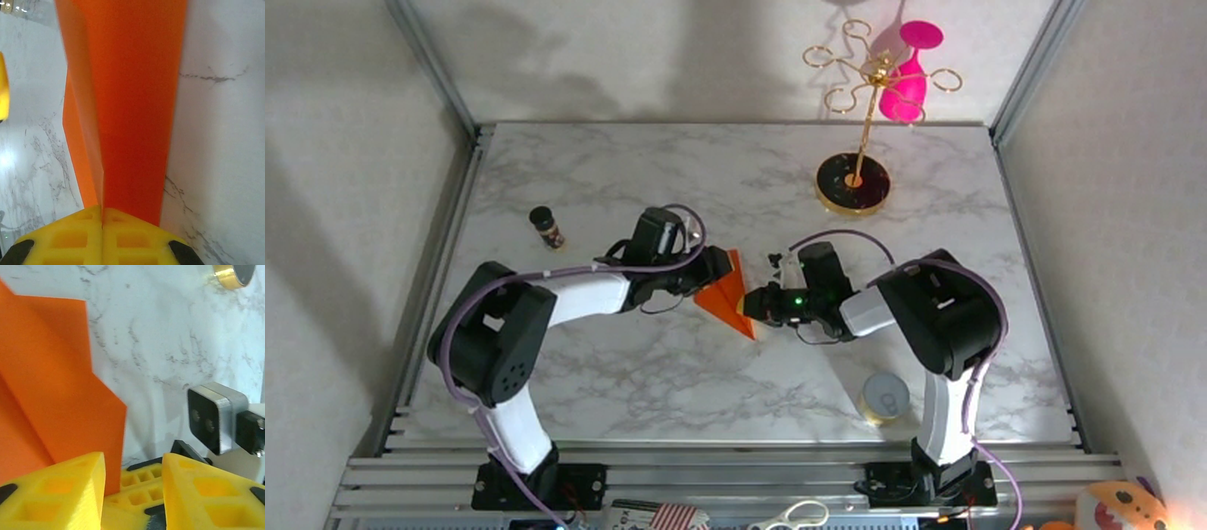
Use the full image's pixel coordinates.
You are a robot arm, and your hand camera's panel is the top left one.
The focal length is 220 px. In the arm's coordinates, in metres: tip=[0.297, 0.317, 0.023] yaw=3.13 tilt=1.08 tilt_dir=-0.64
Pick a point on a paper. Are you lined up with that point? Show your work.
Paper: pixel (129, 99)
Where the gripper would land, going straight down: (123, 214)
Gap right in the image ≈ 0.018 m
Gap up in the image ≈ 0.048 m
Image right, in the arm's axes = (cos(yaw), sin(yaw)) = (cos(3.13), sin(3.13)) = (-1.000, 0.012)
Image up, in the arm's axes = (-sin(yaw), cos(yaw)) = (-0.012, -1.000)
Move = gap right × image right + gap up × image up = 0.018 × (-1.000, 0.012) + 0.048 × (-0.012, -1.000) = (-0.019, -0.048) m
Goal = tip + move = (0.297, 0.317) + (-0.019, -0.048) = (0.278, 0.269) m
Length of the move = √((-0.019)² + (-0.048)²) = 0.052 m
Lined up (within 0.02 m)? 0.052 ≥ 0.02, so no
